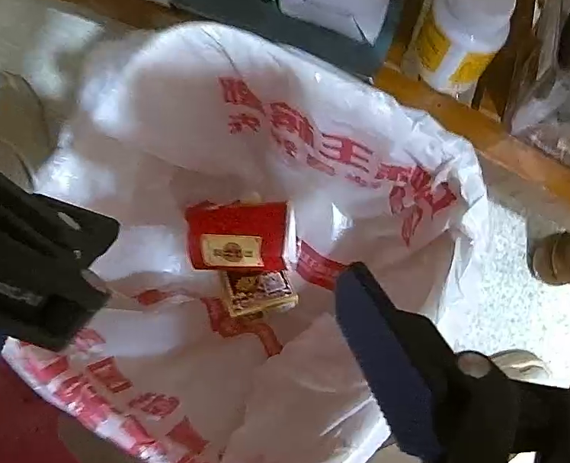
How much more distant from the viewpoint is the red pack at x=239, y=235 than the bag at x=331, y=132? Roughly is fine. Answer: Estimated 98 mm.
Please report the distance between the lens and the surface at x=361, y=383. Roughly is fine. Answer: Depth: 244 mm.
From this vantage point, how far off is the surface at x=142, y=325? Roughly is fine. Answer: It's roughly 335 mm from the lens.
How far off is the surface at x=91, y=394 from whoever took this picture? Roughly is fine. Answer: I'd estimate 229 mm.
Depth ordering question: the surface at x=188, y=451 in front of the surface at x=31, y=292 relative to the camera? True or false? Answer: False
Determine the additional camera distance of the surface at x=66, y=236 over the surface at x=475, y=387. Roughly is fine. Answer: Something like 29 mm.
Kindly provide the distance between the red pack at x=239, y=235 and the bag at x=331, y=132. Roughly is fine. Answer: Approximately 132 mm.
